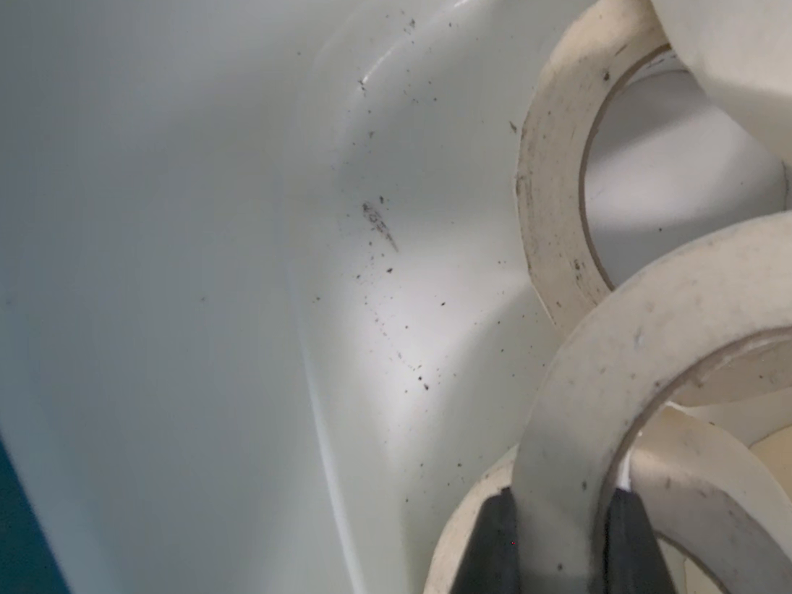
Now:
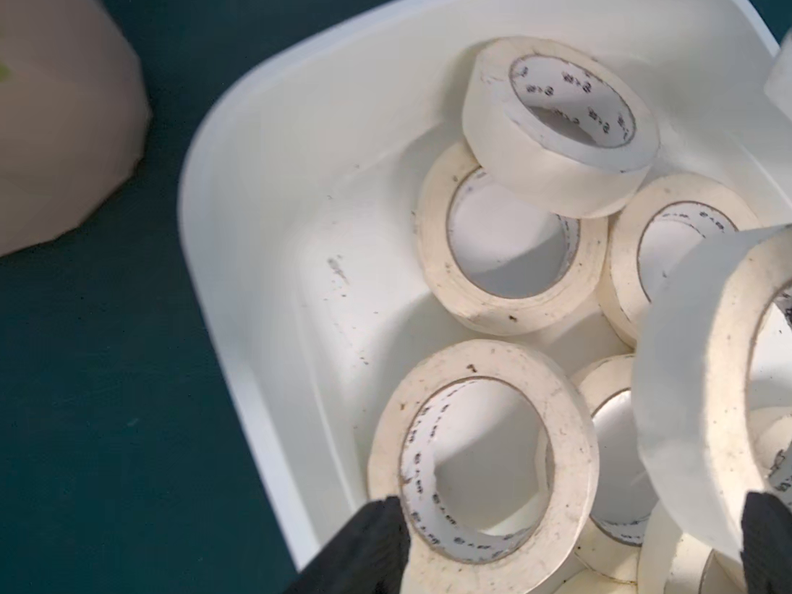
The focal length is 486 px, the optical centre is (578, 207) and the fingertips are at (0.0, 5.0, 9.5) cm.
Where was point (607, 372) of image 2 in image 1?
out of view
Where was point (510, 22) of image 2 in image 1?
out of view
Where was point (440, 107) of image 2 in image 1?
out of view
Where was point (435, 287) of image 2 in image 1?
[550, 304]
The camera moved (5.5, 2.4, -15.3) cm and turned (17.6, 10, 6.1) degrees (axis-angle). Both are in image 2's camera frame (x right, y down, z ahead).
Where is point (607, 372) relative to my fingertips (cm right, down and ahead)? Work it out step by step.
Match in image 1: out of view, so can't triangulate
Estimated depth ≈ 28.3 cm
Right of the camera ≈ 1.7 cm
Down from the camera ≈ 9.0 cm
From the fingertips = (right, down, depth) − fingertips = (1.7, 9.0, 28.3) − (0.0, 5.0, 9.5) = (1.7, 4.0, 18.8) cm
Would the fingertips close on that exact spot? no
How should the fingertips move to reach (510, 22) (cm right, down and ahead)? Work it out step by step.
Match in image 1: out of view, so can't triangulate
Estimated depth ≈ 27.9 cm
Right of the camera ≈ -3.9 cm
Down from the camera ≈ -10.0 cm
From the fingertips = (right, down, depth) − fingertips = (-3.9, -10.0, 27.9) − (0.0, 5.0, 9.5) = (-3.9, -15.0, 18.4) cm
Would the fingertips close on that exact spot? no
